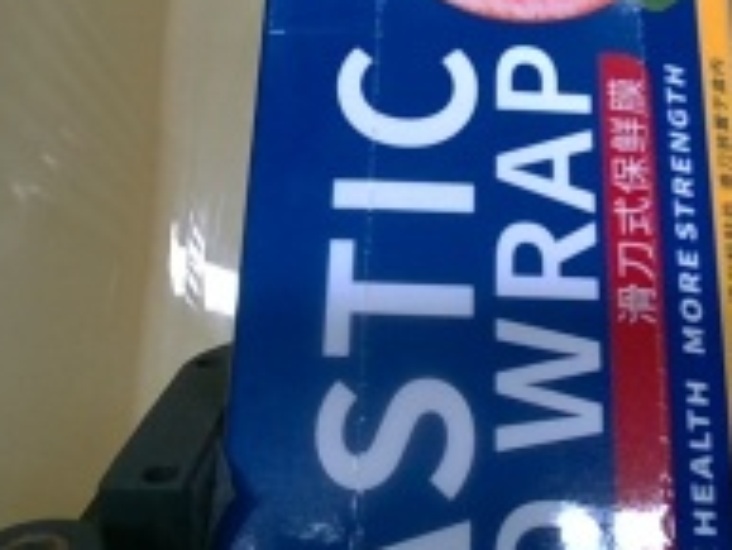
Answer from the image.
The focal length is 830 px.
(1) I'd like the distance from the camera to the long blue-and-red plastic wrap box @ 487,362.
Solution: 8 centimeters.
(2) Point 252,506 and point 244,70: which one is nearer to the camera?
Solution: Point 252,506.
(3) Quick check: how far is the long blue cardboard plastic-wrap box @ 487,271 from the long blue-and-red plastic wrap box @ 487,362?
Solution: 1 centimeter.
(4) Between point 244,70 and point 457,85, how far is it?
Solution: 21 centimeters.
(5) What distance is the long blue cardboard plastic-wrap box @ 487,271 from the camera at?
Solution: 9 centimeters.
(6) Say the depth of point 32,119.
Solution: 17 centimeters.
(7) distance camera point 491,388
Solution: 8 centimeters.
